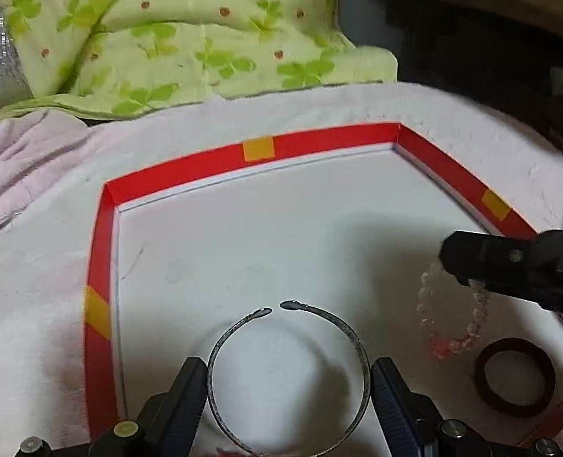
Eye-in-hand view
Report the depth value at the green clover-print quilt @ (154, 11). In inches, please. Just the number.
20.8
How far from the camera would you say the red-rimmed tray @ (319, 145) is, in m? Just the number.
0.285
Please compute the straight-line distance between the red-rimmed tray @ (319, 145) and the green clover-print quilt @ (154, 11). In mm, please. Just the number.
520
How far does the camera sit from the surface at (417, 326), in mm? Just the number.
158
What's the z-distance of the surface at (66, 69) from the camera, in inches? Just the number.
21.4
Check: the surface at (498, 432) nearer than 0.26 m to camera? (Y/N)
Y.
